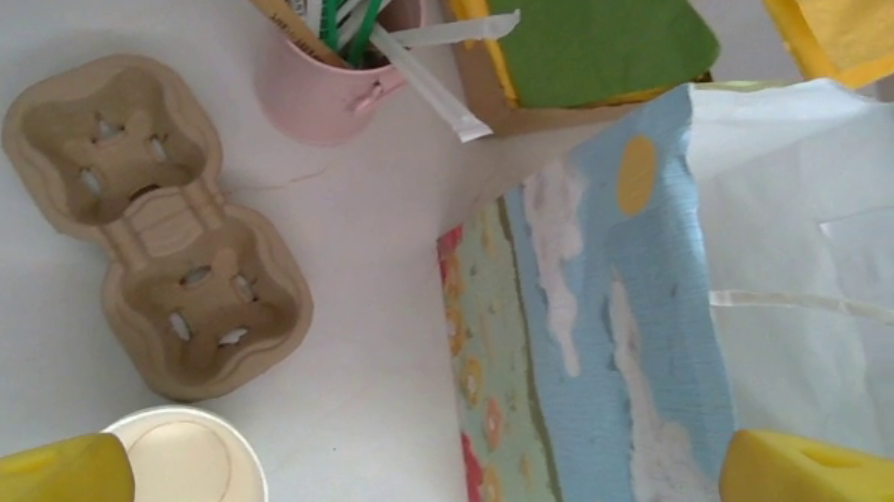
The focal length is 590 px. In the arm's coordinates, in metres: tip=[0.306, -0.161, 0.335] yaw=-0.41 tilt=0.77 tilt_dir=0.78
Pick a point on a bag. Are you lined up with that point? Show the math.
Bag: pixel (609, 336)
Spot straight below the gripper: (261, 412)
Gap right in the image ≈ 0.123 m
Gap up in the image ≈ 0.034 m
Image right, in the arm's axes = (cos(yaw), sin(yaw)) = (cos(-0.41), sin(-0.41)) = (0.917, -0.399)
Image up, in the arm's axes = (-sin(yaw), cos(yaw)) = (0.399, 0.917)
Move = gap right · image right + gap up · image up = 0.123 · (0.917, -0.399) + 0.034 · (0.399, 0.917) = (0.126, -0.018) m
New position = tip + move = (0.306, -0.161) + (0.126, -0.018) = (0.432, -0.179) m
Length of the move = √(0.126² + (-0.018)²) = 0.127 m
Lined up (within 0.02 m)? 0.127 ≥ 0.02, so no
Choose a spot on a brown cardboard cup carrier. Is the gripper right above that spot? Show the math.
Brown cardboard cup carrier: pixel (152, 230)
Spot straight below the gripper: (261, 412)
Gap right in the image ≈ -0.071 m
Gap up in the image ≈ 0.104 m
Image right, in the arm's axes = (cos(yaw), sin(yaw)) = (cos(-0.41), sin(-0.41)) = (0.917, -0.399)
Image up, in the arm's axes = (-sin(yaw), cos(yaw)) = (0.399, 0.917)
Move = gap right · image right + gap up · image up = -0.071 · (0.917, -0.399) + 0.104 · (0.399, 0.917) = (-0.024, 0.124) m
New position = tip + move = (0.306, -0.161) + (-0.024, 0.124) = (0.282, -0.037) m
Length of the move = √((-0.024)² + 0.124²) = 0.126 m
Lined up (within 0.02 m)? 0.126 ≥ 0.02, so no
